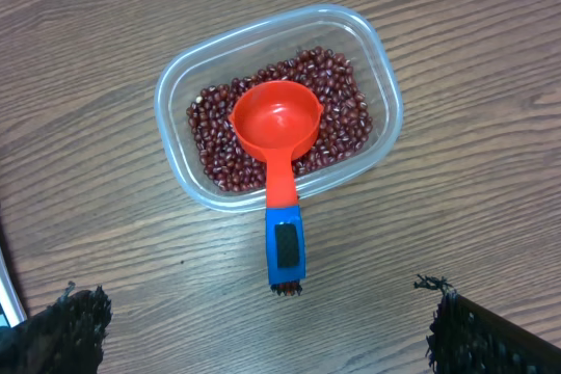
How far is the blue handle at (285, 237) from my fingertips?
Approximately 0.106 metres

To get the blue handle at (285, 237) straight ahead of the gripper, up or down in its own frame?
Down

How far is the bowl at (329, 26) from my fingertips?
Approximately 0.206 metres

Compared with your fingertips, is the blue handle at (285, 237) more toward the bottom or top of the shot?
Top

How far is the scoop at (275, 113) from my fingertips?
Approximately 0.196 metres

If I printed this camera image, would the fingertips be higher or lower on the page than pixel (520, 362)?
Higher

